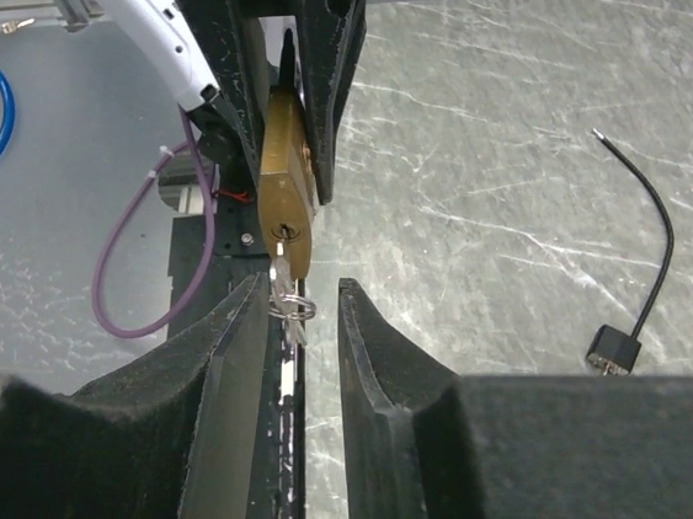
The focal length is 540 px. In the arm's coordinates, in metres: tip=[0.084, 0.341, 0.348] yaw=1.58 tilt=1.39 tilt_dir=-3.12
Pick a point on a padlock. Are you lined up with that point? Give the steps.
Padlock: pixel (286, 182)
Where the gripper would land if it went straight down: (349, 446)
Error right in the image ≈ -0.005 m
Error up in the image ≈ 0.033 m
Image right, in the arm's axes = (cos(yaw), sin(yaw)) = (cos(1.58), sin(1.58)) = (-0.009, 1.000)
Image up, in the arm's axes = (-sin(yaw), cos(yaw)) = (-1.000, -0.009)
Move = error right · image right + error up · image up = -0.005 · (-0.009, 1.000) + 0.033 · (-1.000, -0.009) = (-0.033, -0.005) m
Goal = tip + move = (0.084, 0.341) + (-0.033, -0.005) = (0.051, 0.336) m
Distance to move = √((-0.033)² + (-0.005)²) = 0.033 m
Lined up (within 0.02 m)? 0.033 ≥ 0.02, so no
